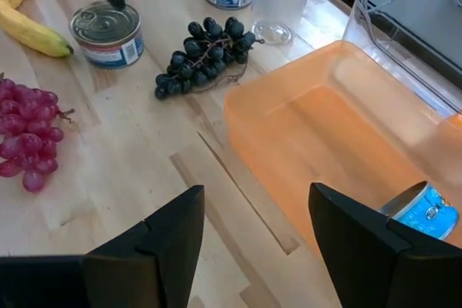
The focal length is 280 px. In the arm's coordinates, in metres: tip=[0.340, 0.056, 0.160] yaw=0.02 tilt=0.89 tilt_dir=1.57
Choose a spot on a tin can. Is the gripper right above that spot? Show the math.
Tin can: at (105, 35)
Spot straight below the gripper: (243, 266)
Offset right in the image: about -0.169 m
Offset up in the image: about 0.255 m
Image right, in the arm's axes = (cos(yaw), sin(yaw)) = (cos(0.02), sin(0.02)) = (1.000, 0.020)
Image up, in the arm's axes = (-sin(yaw), cos(yaw)) = (-0.020, 1.000)
Move = offset right * image right + offset up * image up = -0.169 * (1.000, 0.020) + 0.255 * (-0.020, 1.000) = (-0.174, 0.252) m
Target = tip + move = (0.340, 0.056) + (-0.174, 0.252) = (0.166, 0.308) m
Distance to move = sqrt((-0.174)^2 + 0.252^2) = 0.306 m
Lined up (within 0.02 m)? 0.306 >= 0.02, so no
